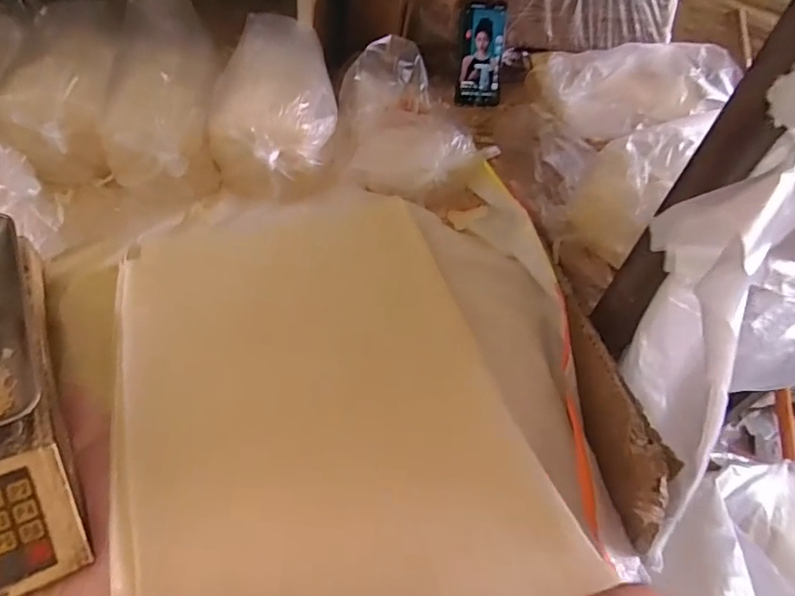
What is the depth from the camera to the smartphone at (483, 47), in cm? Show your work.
Edges: (485, 2), (476, 106)
Real size parallel to the image plane ≈ 16.9 cm
Apparent size = sqrt((485 - 476)^2 + (106 - 2)^2) = 104 px
Focal length ≈ 500 px
Depth = focal length * real size / apparent size = 500 * 16.9 / 104 = 81.2 cm
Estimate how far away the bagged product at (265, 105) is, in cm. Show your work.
Edges: (272, 13), (273, 199)
Real size parallel to the image plane ≈ 26.6 cm
Apparent size = sqrt((273 - 272)^2 + (199 - 13)^2) = 186 px
Depth = focal length * real size / apparent size = 500 * 26.6 / 186 = 71.5 cm
